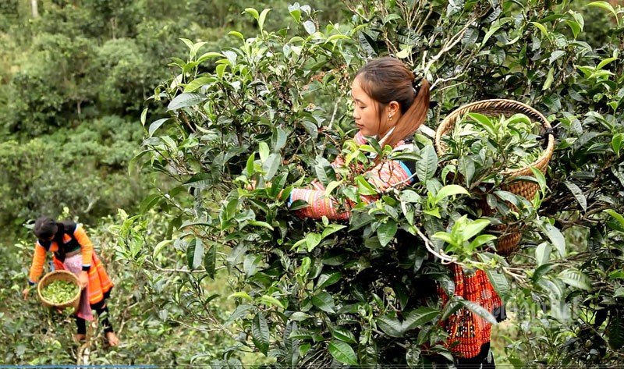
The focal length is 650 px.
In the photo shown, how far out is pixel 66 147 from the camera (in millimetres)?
7508

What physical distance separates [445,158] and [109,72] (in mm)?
7580

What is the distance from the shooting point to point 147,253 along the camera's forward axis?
1.74 metres

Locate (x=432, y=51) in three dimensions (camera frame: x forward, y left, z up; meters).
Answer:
(2.09, -0.39, 0.43)

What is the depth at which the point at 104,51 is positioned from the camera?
841 centimetres

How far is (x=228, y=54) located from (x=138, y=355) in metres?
2.45

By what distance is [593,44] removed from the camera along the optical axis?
7.55 m

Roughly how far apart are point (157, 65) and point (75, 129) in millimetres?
1314

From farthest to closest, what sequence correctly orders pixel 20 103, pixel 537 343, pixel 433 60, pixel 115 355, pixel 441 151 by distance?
pixel 20 103 > pixel 115 355 > pixel 537 343 > pixel 433 60 > pixel 441 151

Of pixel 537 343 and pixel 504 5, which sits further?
pixel 537 343

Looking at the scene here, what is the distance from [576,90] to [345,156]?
83 centimetres

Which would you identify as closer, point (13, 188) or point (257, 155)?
point (257, 155)

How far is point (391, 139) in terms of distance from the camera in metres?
1.66

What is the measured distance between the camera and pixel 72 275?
3.80m

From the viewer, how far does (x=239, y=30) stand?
9211 mm

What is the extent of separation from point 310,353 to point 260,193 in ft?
1.54

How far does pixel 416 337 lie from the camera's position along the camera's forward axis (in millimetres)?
1454

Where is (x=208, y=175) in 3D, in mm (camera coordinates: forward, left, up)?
(1548, 246, 22)

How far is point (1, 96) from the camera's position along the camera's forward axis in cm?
821

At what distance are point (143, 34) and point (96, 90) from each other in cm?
103

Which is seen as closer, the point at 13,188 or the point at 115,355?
the point at 115,355

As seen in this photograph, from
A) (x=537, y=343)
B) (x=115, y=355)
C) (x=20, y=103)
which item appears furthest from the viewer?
(x=20, y=103)

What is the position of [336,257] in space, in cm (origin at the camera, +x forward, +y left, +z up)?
(143, -5, -16)
